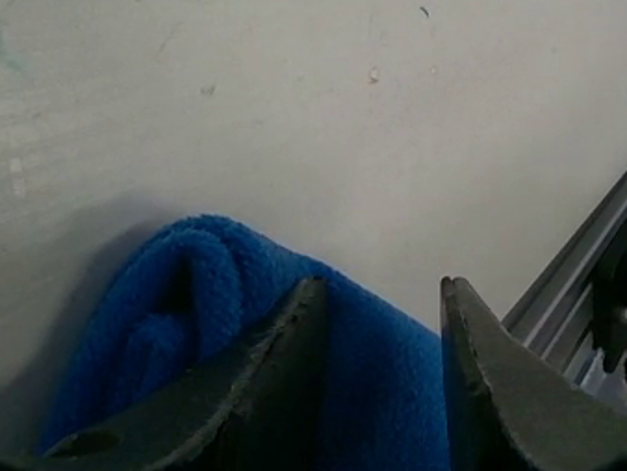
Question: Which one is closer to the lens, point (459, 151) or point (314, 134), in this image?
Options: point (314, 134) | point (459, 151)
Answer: point (314, 134)

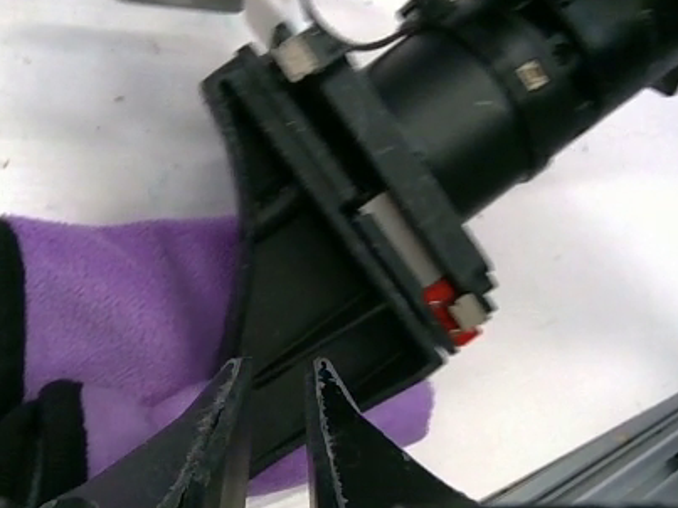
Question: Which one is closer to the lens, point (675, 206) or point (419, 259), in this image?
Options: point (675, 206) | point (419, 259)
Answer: point (419, 259)

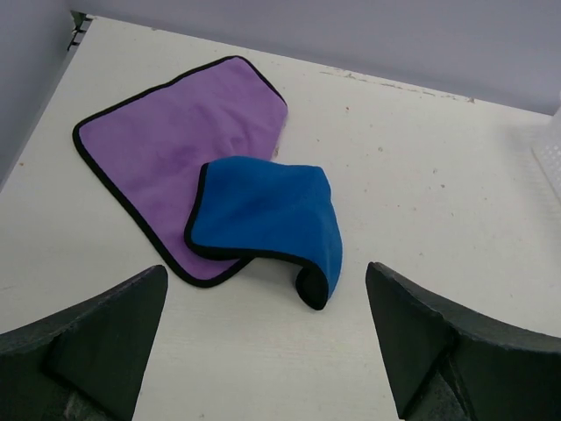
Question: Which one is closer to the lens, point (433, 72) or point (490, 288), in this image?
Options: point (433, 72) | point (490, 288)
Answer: point (490, 288)

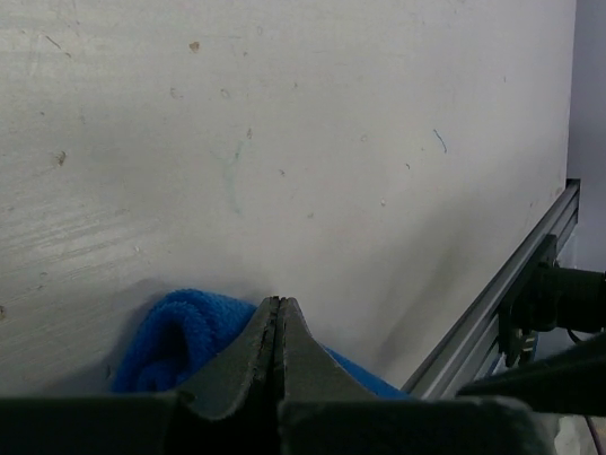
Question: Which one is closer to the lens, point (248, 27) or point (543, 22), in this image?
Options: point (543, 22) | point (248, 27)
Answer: point (248, 27)

